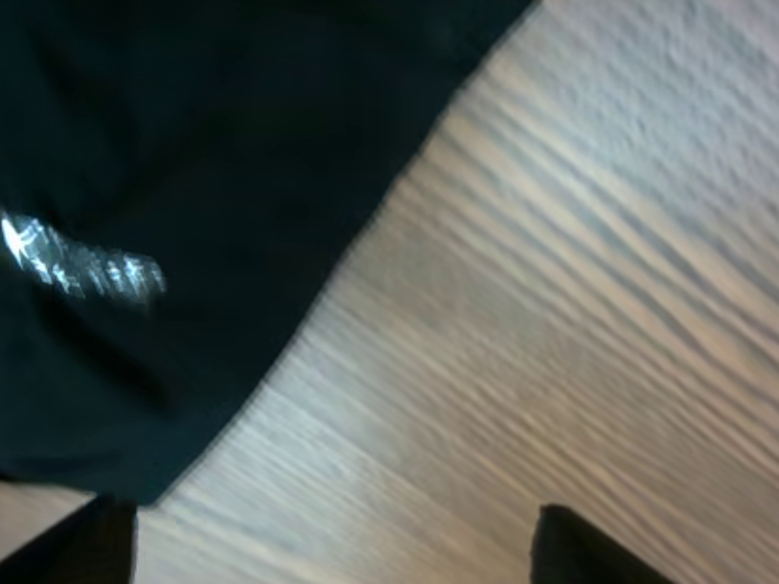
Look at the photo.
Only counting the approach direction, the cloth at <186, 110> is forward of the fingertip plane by 9 centimeters.
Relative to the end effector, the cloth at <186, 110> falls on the left.
